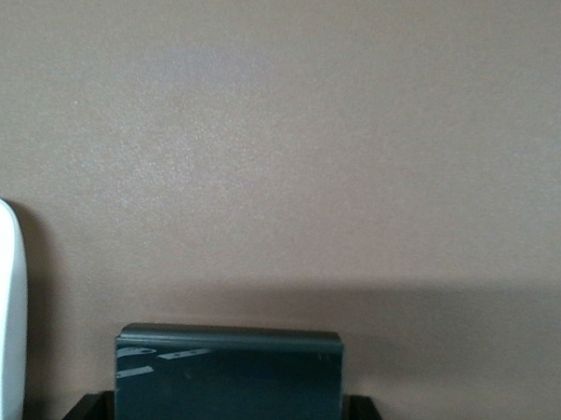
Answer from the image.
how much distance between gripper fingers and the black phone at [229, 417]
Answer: roughly 0.038 metres
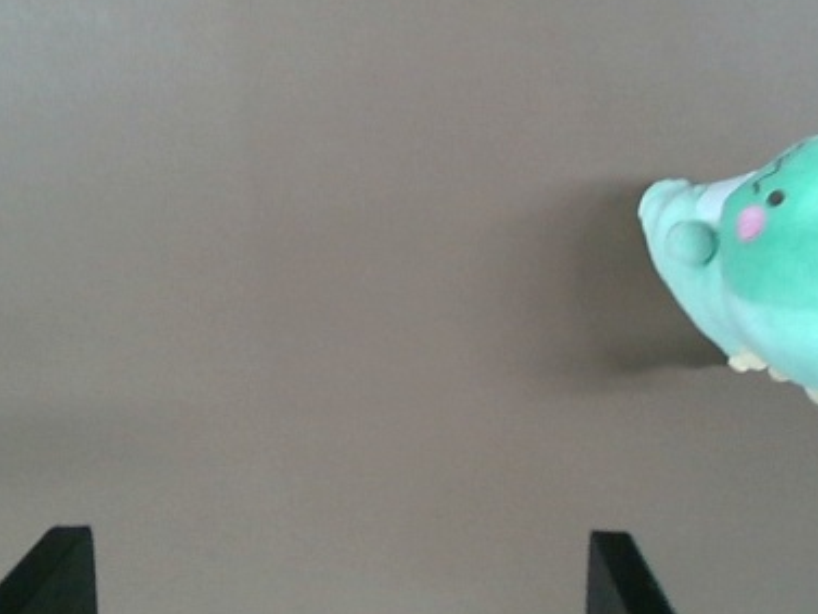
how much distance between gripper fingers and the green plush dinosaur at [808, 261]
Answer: roughly 0.299 metres
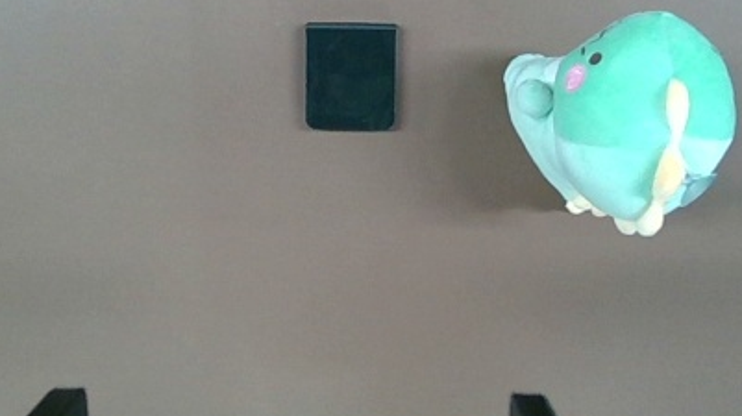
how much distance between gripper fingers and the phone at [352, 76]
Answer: roughly 0.425 metres
